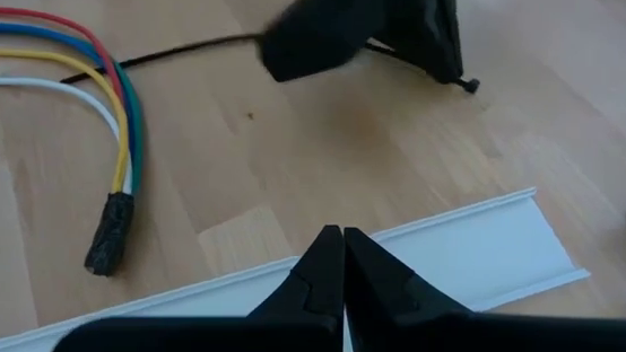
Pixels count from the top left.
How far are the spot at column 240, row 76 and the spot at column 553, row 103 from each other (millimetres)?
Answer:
234 millimetres
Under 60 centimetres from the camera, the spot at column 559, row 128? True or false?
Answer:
true
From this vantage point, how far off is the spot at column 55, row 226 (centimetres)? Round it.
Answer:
22 centimetres
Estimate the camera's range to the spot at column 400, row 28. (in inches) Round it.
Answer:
8 inches
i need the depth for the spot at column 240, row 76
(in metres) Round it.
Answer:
0.28 metres
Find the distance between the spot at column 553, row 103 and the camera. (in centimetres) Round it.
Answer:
27 centimetres
